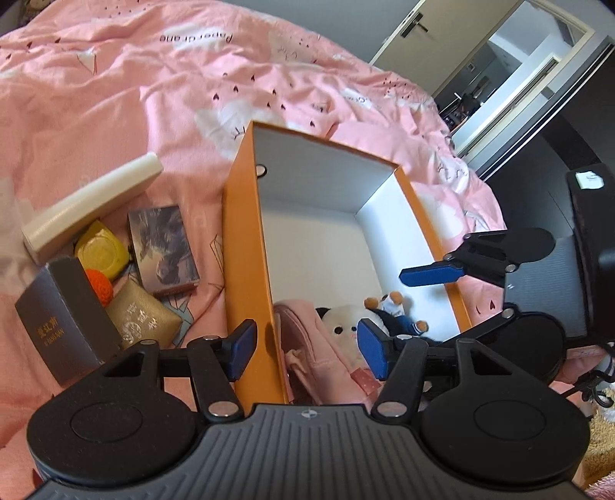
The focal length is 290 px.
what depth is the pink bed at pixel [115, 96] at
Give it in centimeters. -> 27.8 cm.
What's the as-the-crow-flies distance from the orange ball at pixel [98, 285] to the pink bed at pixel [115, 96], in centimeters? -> 27.6 cm.
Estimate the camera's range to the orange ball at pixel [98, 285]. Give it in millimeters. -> 184 mm.
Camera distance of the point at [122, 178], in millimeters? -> 219 mm.
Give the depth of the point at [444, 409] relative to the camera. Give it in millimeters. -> 54 mm.
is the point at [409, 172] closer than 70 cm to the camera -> Yes.
